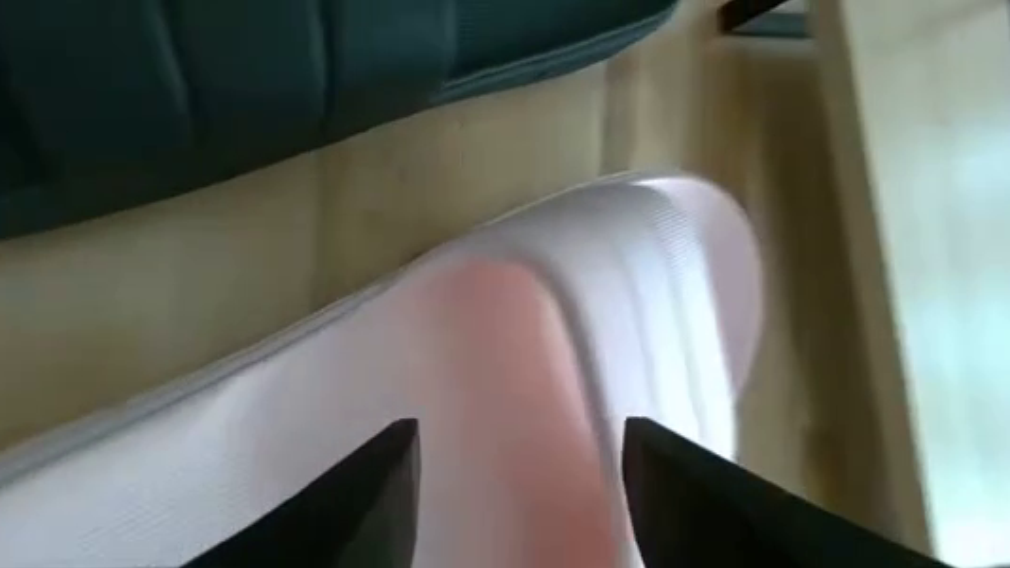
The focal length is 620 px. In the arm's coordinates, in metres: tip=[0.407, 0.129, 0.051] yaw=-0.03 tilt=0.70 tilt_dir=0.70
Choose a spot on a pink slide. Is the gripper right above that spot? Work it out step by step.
Pink slide: at (570, 320)
Spot straight below the gripper: (447, 432)
Offset right in the picture ≈ 0.011 m
Offset up in the picture ≈ 0.022 m
Picture right, in the arm's axes = (cos(yaw), sin(yaw)) = (cos(-0.03), sin(-0.03)) = (1.000, -0.030)
Picture up, in the arm's axes = (-sin(yaw), cos(yaw)) = (0.030, 1.000)
Move = offset right · picture right + offset up · picture up = 0.011 · (1.000, -0.030) + 0.022 · (0.030, 1.000) = (0.012, 0.022) m
Target = tip + move = (0.407, 0.129) + (0.012, 0.022) = (0.419, 0.151) m
Distance to move = √(0.012² + 0.022²) = 0.025 m
Lined up (within 0.02 m)? 0.025 ≥ 0.02, so no
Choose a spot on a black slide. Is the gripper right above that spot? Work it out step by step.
Black slide: at (57, 108)
Spot straight below the gripper: (447, 432)
Offset right in the picture ≈ -0.072 m
Offset up in the picture ≈ 0.049 m
Picture right, in the arm's axes = (cos(yaw), sin(yaw)) = (cos(-0.03), sin(-0.03)) = (1.000, -0.030)
Picture up, in the arm's axes = (-sin(yaw), cos(yaw)) = (0.030, 1.000)
Move = offset right · picture right + offset up · picture up = -0.072 · (1.000, -0.030) + 0.049 · (0.030, 1.000) = (-0.071, 0.051) m
Target = tip + move = (0.407, 0.129) + (-0.071, 0.051) = (0.336, 0.180) m
Distance to move = √((-0.071)² + 0.051²) = 0.087 m
Lined up (within 0.02 m)? 0.087 ≥ 0.02, so no
